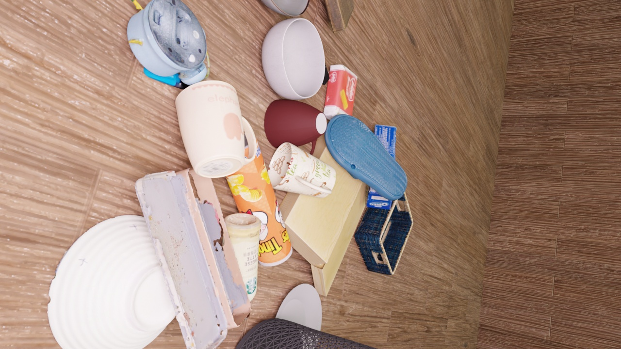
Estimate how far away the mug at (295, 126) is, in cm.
77.5
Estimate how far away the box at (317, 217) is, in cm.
90.4
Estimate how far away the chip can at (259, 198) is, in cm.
70.2
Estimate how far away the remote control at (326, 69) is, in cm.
87.5
